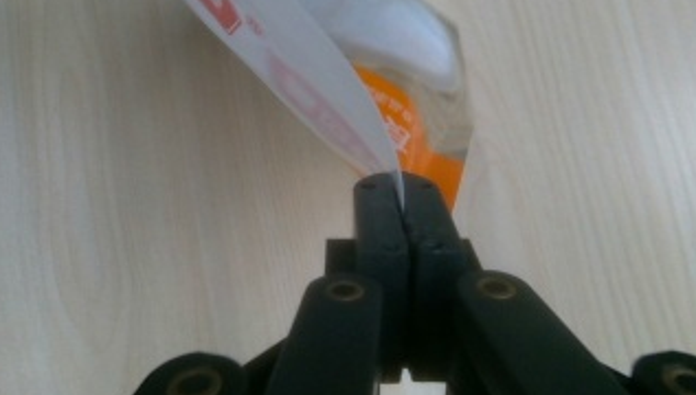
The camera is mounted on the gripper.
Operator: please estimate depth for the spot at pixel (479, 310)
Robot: 2.7in
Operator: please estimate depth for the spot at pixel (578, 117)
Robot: 9.8in
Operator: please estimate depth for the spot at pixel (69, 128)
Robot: 8.3in
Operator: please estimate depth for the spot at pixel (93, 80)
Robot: 8.4in
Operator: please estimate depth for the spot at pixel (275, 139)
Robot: 8.8in
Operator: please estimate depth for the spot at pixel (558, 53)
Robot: 9.8in
